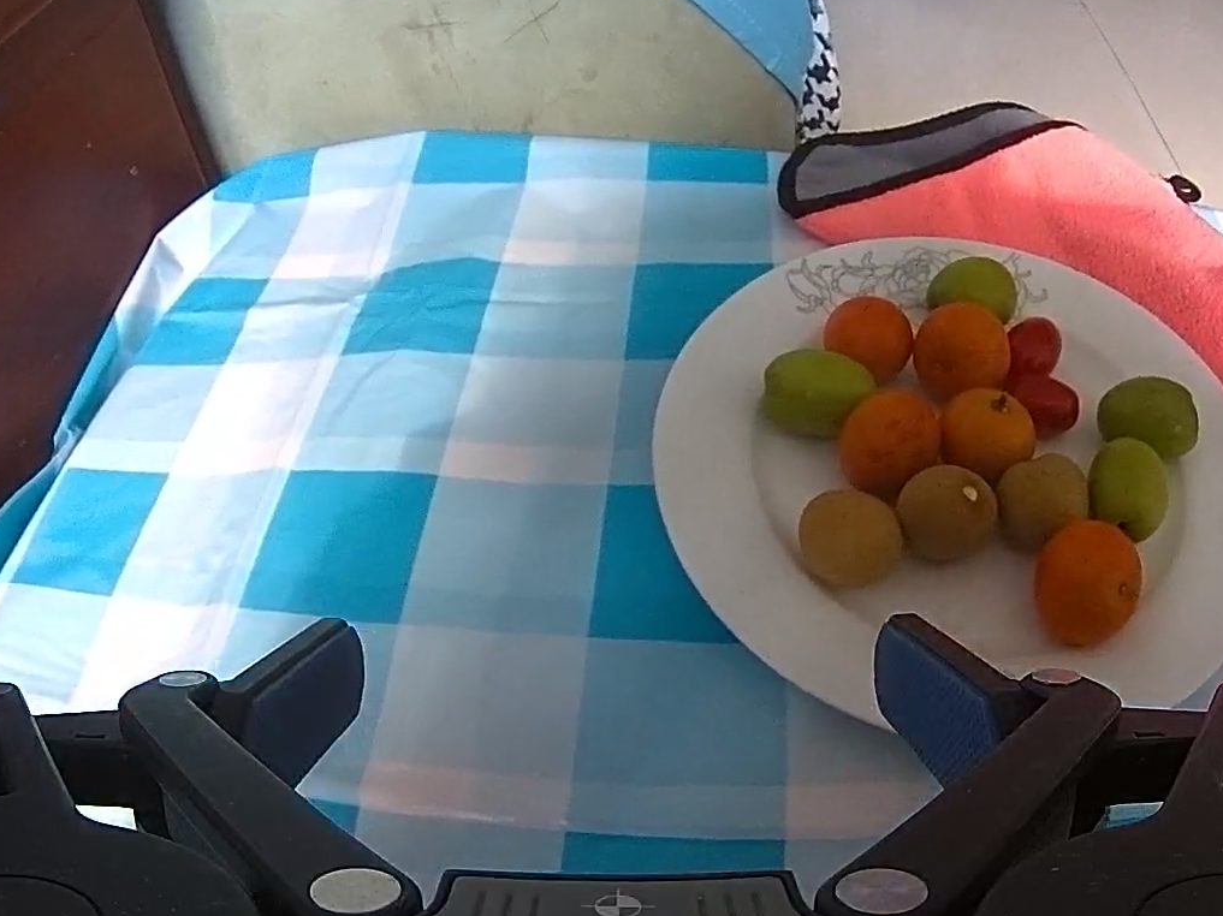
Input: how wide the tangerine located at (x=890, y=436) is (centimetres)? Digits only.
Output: 3.4
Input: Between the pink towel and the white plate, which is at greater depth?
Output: pink towel
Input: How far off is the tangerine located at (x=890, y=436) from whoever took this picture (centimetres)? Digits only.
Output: 25.0
